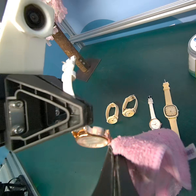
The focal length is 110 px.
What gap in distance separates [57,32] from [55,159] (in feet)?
1.508

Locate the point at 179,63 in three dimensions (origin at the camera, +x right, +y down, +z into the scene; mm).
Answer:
(276, -108, 333)

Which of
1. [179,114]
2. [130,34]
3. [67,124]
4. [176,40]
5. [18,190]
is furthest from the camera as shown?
[130,34]

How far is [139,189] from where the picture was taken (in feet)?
0.260

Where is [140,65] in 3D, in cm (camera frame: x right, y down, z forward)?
(17.8, -12.4, 42.7)

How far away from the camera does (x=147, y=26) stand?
49.7 cm

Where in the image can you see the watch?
[91,140]

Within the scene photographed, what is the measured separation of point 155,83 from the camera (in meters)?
0.349

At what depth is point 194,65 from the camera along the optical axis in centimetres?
25.8

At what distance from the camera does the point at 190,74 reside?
11.70 inches

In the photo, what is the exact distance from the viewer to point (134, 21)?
0.485 m

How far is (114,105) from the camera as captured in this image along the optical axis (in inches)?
14.95

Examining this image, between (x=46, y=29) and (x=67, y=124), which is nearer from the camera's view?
(x=67, y=124)

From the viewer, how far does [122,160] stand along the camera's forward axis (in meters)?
0.082

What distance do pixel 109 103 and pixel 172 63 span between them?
263 millimetres

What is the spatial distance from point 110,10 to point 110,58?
0.221 m
